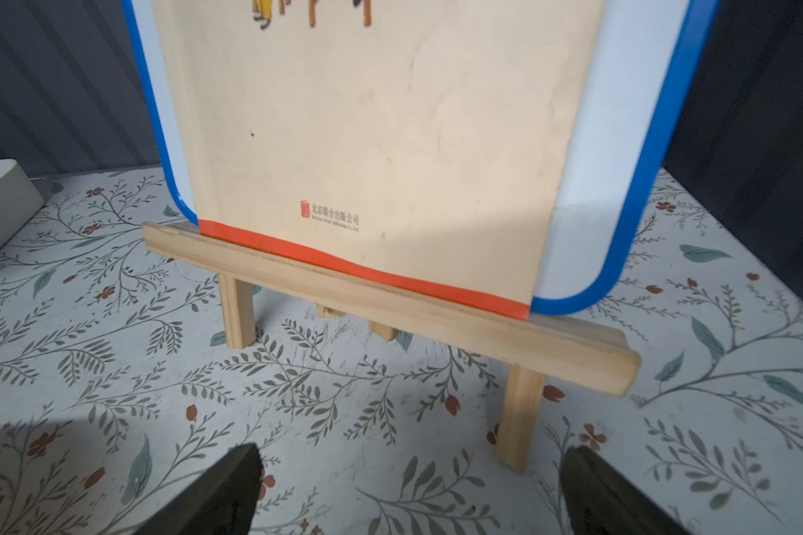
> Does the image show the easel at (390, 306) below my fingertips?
nope
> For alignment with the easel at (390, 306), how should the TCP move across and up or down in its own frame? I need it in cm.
left by 1.0 cm and up by 2.1 cm
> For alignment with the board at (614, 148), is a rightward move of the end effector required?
yep
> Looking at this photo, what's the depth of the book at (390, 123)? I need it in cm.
10.6 cm
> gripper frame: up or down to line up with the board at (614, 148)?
up
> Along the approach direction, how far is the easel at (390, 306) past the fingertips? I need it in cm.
4.9 cm
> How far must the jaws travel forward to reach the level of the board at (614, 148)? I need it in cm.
3.8 cm
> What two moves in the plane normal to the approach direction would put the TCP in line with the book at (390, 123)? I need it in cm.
left by 0.9 cm and up by 8.4 cm
